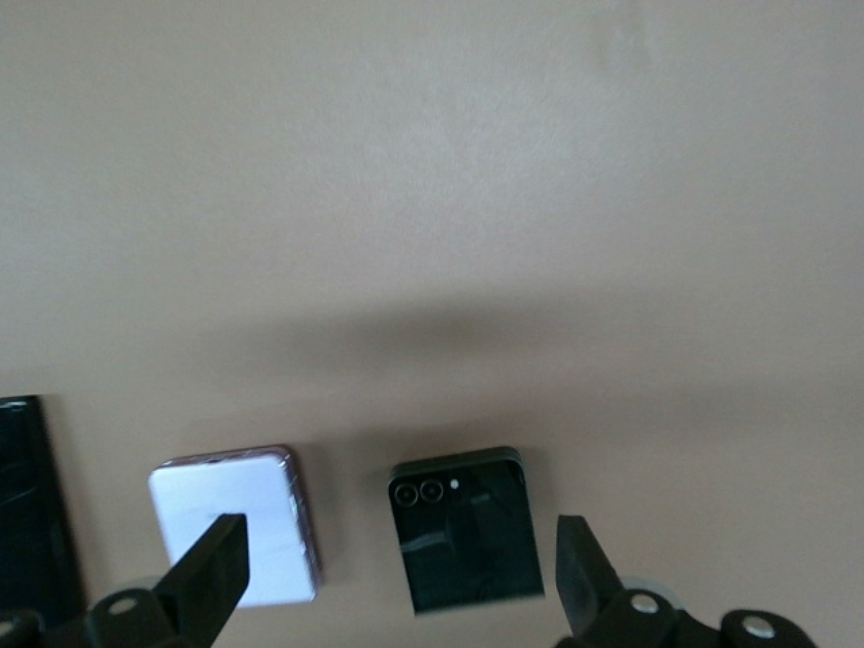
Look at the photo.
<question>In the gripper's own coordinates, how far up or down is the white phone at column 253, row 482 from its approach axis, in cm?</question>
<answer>down 2.5cm</answer>
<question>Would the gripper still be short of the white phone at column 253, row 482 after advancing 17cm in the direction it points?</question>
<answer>no</answer>
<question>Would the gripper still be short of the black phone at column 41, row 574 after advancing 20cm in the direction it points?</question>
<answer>no</answer>
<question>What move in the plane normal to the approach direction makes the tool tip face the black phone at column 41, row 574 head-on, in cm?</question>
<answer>left 20.6cm, then down 8.2cm</answer>
